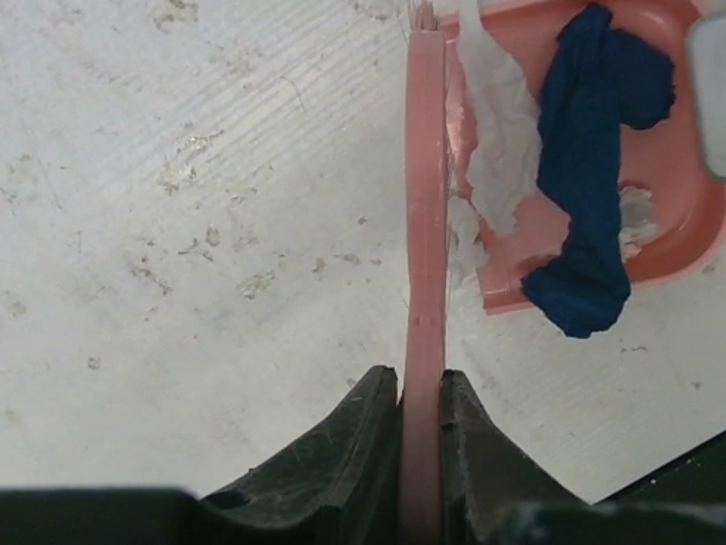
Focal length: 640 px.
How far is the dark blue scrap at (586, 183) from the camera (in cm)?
30.2
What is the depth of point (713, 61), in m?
0.15
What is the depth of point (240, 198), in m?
0.32
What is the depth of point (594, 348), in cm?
35.9
